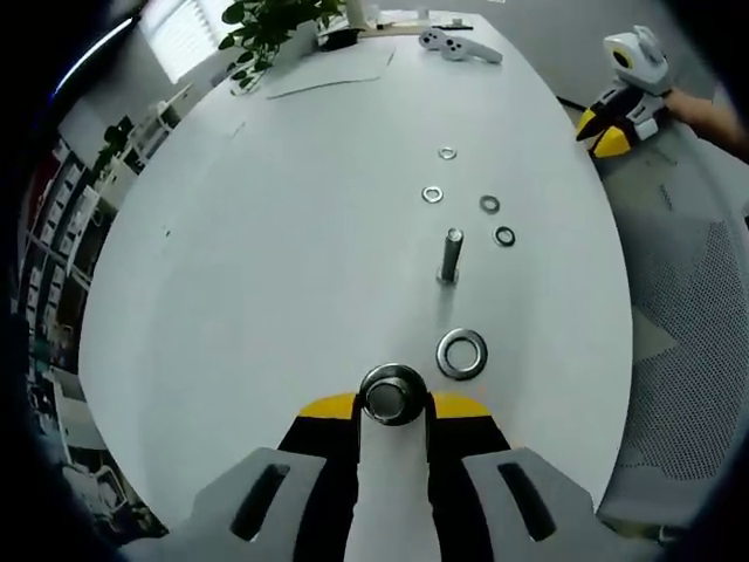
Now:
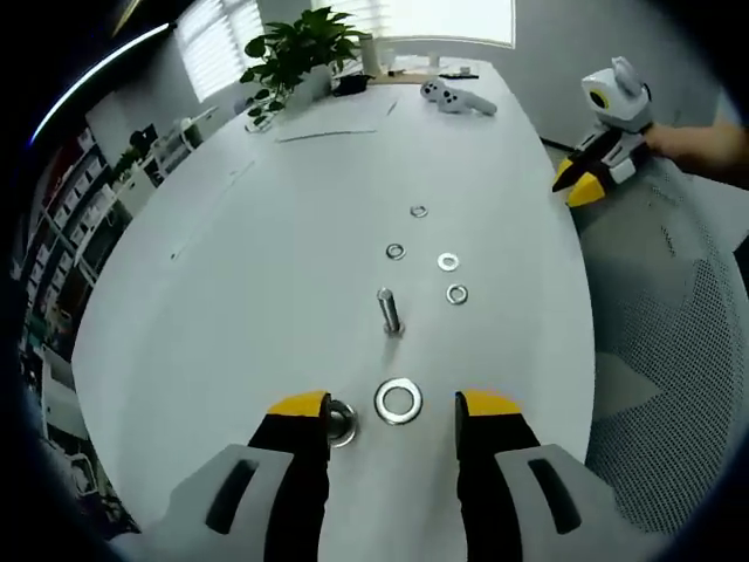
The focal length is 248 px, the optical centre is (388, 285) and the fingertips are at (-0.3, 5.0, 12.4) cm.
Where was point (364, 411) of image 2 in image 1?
[425, 370]
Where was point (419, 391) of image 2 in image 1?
[483, 342]
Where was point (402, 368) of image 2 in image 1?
[460, 319]
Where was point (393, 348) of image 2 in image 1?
[449, 298]
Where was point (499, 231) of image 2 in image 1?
[531, 173]
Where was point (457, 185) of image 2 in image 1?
[479, 128]
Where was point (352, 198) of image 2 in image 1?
[370, 143]
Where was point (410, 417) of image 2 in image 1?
[476, 370]
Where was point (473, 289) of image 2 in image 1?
[519, 231]
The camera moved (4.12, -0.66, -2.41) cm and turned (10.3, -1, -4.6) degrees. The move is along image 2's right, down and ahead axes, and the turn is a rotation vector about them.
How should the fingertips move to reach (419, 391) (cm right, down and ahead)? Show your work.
Match in image 1: (483, 342)
Lens distortion: small
Without the rotation = (483, 342) rotated by (-10.3, 1, 4.6) degrees = (487, 400)
Shift in x = 487 - 419 = 68 px
Pixels from centre = 487 - 388 = 99 px
Depth = (focal length * move right - pixels from centre * move ahead) / shift = (248 * 4.12 - 99 * (-2.41)) / 68 = (1021.76 - (-238.59)) / 68 = 1260.35 / 68 = 18.5 cm
Right of the camera ≈ 2.5 cm
Down from the camera ≈ 8.5 cm
Offset = (right, down, depth) - fingertips = (2.5, 8.5, 18.5) - (-0.3, 5.0, 12.4) = (2.8, 3.5, 6.1) cm
Between the fingers? no
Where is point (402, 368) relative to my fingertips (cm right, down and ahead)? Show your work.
Match in image 1: (460, 319)
Lens distortion: small
Without the rotation = (460, 319) rotated by (-10.3, 1, 4.6) degrees = (463, 373)
Shift in x = 463 - 402 = 61 px
Pixels from centre = 463 - 388 = 75 px
Depth = (focal length * move right - pixels from centre * move ahead) / shift = (248 * 4.12 - 75 * (-2.41)) / 61 = (1021.76 - (-180.75)) / 61 = 1202.51 / 61 = 19.7 cm
Right of the camera ≈ 1.1 cm
Down from the camera ≈ 6.9 cm
Offset = (right, down, depth) - fingertips = (1.1, 6.9, 19.7) - (-0.3, 5.0, 12.4) = (1.4, 1.9, 7.3) cm
Between the fingers? no
